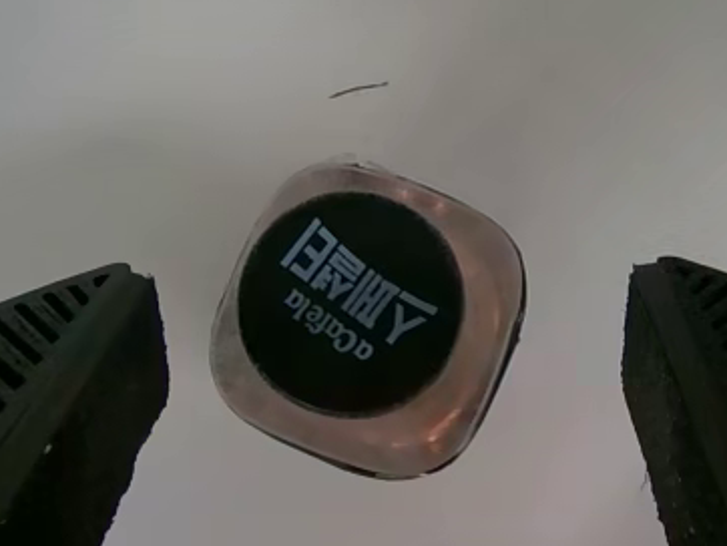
camera distance difference pixel 23,231 vs pixel 442,362 (centimeters): 18
pixel 41,81 camera depth (centimeters): 32
larger camera distance pixel 292,157 or pixel 402,296: pixel 292,157
pixel 485,113 depth estimate (centimeters): 30
pixel 525,412 camera distance (centimeters): 29
